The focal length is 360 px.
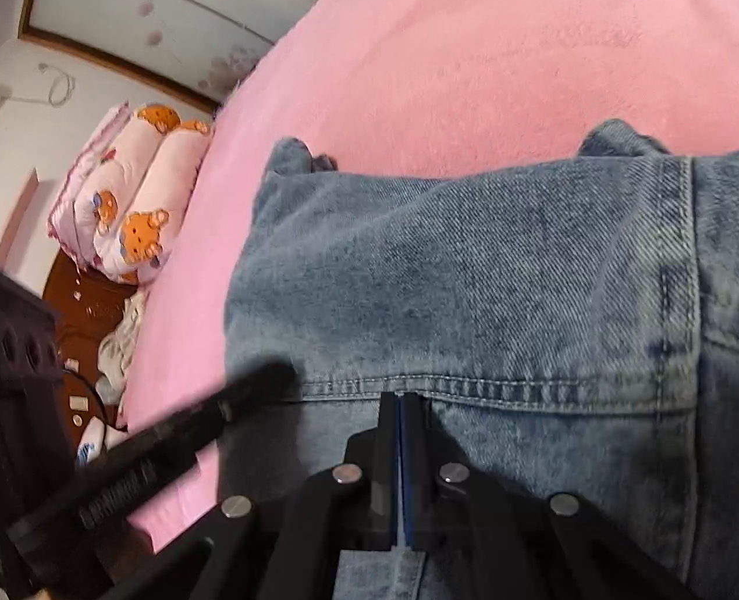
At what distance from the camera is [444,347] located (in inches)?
4.59

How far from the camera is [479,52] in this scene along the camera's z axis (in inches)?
6.84

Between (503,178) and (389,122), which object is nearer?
(503,178)

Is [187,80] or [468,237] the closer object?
[468,237]

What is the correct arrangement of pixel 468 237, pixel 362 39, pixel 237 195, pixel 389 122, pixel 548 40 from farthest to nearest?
pixel 237 195
pixel 362 39
pixel 389 122
pixel 548 40
pixel 468 237

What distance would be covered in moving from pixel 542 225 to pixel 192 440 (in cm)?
15.9

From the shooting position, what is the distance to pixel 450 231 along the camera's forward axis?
11.5cm

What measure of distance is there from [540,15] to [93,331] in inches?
63.93

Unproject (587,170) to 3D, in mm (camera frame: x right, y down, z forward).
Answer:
(64, -39, 86)

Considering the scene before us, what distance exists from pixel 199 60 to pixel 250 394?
2279 millimetres

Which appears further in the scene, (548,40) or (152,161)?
(152,161)

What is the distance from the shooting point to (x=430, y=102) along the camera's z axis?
19.3 centimetres

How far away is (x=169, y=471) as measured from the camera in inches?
4.57

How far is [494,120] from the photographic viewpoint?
0.489ft

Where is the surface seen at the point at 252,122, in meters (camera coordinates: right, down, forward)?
(-0.247, -0.365, 0.645)

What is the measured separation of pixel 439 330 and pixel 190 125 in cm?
142.4

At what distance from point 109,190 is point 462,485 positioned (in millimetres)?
1311

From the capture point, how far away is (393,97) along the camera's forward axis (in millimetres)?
230

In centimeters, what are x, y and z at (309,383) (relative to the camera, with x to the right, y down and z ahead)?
(-2.8, 3.9, 16.1)

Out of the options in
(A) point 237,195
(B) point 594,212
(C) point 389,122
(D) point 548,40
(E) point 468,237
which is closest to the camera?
(B) point 594,212

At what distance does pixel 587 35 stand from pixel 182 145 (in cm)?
133.2

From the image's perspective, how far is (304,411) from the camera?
0.520ft

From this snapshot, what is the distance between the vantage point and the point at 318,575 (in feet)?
0.154
